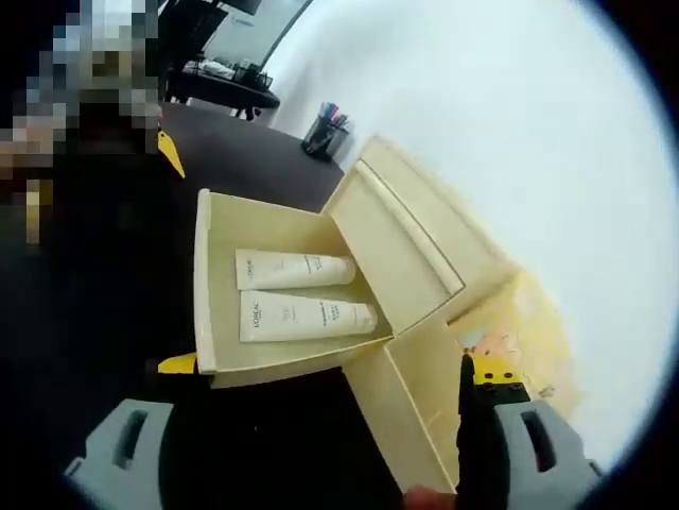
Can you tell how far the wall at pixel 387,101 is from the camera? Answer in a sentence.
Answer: The depth is 44.9 cm.
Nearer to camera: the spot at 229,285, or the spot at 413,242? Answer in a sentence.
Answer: The spot at 413,242 is in front.
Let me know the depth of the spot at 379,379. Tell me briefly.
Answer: 14.0 cm.
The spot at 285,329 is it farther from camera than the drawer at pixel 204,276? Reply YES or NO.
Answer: YES
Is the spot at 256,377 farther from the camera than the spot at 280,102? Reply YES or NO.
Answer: NO
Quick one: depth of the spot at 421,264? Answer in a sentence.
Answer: The spot at 421,264 sits about 12.7 cm away.
